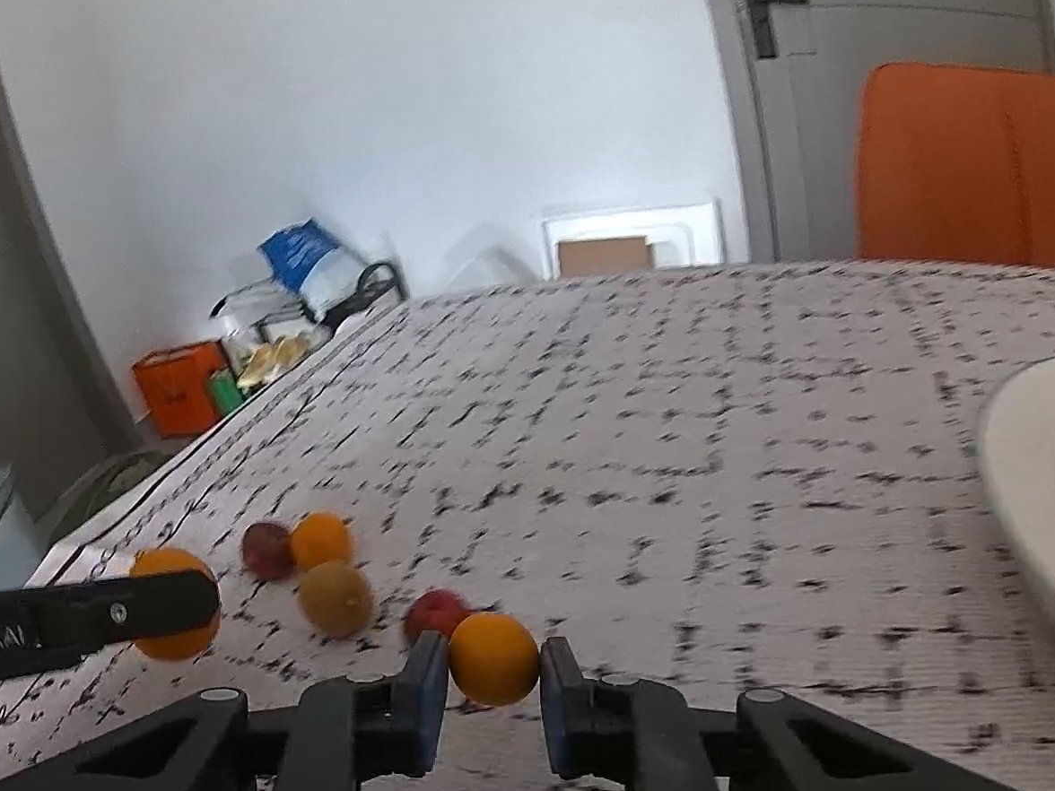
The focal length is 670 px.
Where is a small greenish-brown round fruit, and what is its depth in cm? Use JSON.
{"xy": [333, 595], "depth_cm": 22.6}
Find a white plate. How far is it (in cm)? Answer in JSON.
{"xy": [1050, 509], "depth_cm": 17.2}
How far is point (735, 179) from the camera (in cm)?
146.2
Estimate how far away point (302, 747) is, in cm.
7.4
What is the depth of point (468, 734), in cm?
18.9
